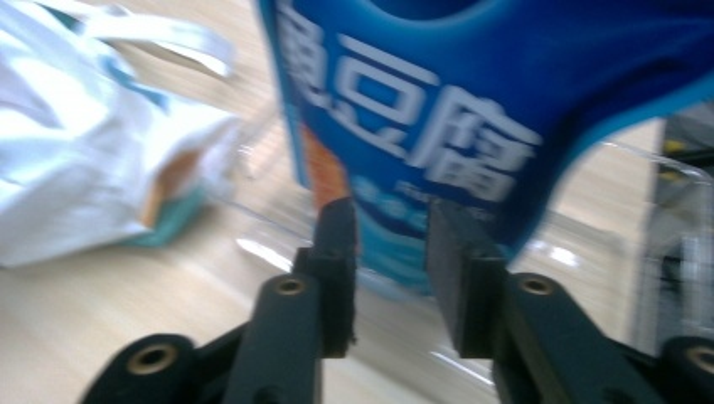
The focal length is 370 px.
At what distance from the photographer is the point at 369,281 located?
25.2 centimetres

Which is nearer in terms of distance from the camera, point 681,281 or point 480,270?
point 480,270

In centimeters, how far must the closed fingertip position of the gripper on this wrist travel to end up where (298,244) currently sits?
16.4

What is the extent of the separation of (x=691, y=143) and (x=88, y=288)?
1.663 metres

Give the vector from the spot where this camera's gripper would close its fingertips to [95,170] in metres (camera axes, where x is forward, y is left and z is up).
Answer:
(0.103, 0.163, 0.028)

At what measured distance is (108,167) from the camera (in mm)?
229

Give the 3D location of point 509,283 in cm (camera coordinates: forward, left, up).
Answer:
(7.1, -3.0, -1.6)

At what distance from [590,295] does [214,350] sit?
26.9cm

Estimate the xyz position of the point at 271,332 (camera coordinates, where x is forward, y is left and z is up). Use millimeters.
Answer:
(59, 13, -21)

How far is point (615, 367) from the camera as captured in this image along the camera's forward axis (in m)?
0.051

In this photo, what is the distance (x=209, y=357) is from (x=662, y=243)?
1.105 feet

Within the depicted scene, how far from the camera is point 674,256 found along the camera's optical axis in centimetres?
27.1

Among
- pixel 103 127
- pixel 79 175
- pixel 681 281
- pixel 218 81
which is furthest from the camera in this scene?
pixel 218 81

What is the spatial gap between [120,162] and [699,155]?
135.2cm

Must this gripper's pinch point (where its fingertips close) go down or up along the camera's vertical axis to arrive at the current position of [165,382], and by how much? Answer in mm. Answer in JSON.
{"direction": "down", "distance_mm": 18}

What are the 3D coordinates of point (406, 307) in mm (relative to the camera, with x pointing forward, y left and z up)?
(244, -34, -69)

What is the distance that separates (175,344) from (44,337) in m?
0.242

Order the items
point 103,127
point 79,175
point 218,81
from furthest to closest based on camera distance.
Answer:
point 218,81 → point 103,127 → point 79,175

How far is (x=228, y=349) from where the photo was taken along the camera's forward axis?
6.5 cm

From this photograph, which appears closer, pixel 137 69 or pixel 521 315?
pixel 521 315

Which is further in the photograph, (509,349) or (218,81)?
(218,81)

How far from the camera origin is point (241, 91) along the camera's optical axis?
0.361m

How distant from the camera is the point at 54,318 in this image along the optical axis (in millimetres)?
233

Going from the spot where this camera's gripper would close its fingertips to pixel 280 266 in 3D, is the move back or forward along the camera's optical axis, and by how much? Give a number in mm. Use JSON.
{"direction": "forward", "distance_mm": 145}

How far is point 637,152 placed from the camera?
0.328 m

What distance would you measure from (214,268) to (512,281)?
0.227m

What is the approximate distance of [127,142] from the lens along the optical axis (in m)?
0.248
